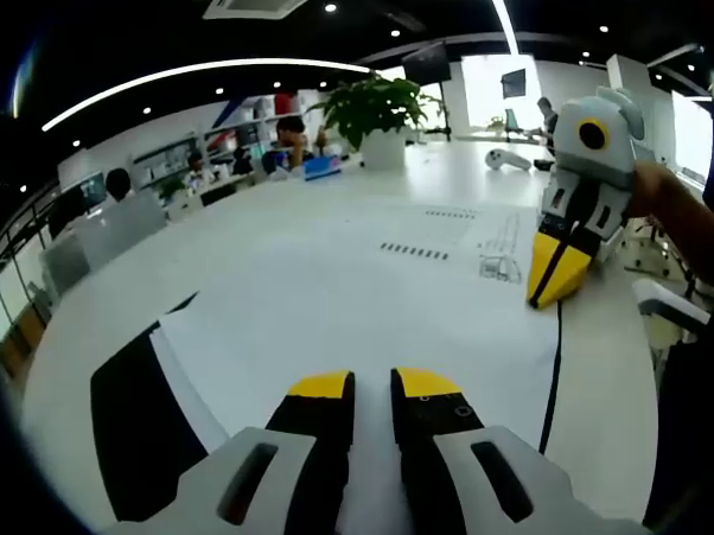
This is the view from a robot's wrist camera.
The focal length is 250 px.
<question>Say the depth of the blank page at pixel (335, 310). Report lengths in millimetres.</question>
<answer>179</answer>
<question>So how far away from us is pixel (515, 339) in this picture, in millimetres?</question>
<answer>119</answer>
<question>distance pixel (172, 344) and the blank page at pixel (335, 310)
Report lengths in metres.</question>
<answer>0.152</answer>
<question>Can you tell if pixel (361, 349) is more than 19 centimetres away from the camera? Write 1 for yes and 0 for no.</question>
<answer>0</answer>
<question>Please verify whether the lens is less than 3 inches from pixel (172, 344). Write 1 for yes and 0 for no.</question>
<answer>0</answer>
